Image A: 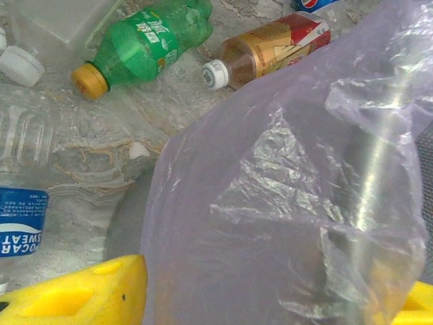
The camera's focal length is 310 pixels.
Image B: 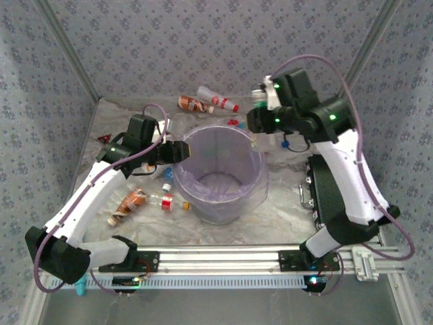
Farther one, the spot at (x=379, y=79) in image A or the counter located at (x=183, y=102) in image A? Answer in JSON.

{"estimate": "counter located at (x=183, y=102) in image A"}

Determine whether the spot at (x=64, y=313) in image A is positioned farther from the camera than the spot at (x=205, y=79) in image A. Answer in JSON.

{"estimate": false}

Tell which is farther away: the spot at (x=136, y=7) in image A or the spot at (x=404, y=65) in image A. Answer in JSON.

{"estimate": "spot at (x=136, y=7) in image A"}

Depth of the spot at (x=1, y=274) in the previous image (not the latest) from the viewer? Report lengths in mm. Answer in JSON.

{"estimate_mm": 227}

